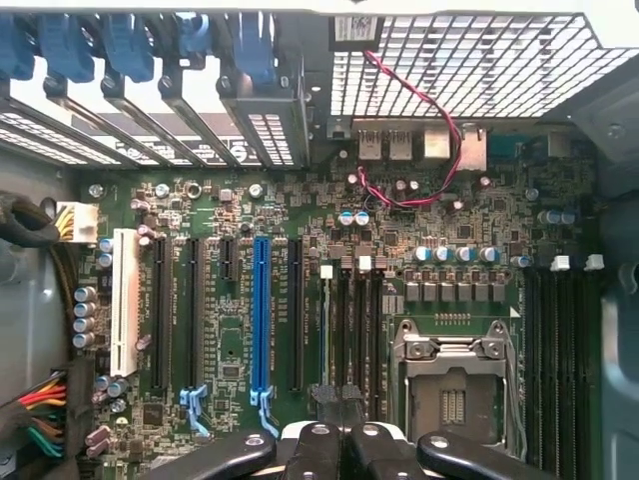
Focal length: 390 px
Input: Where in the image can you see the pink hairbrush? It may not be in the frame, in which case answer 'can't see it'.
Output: can't see it
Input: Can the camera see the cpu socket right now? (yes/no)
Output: yes
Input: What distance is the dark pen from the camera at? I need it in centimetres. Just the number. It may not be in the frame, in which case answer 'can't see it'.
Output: can't see it
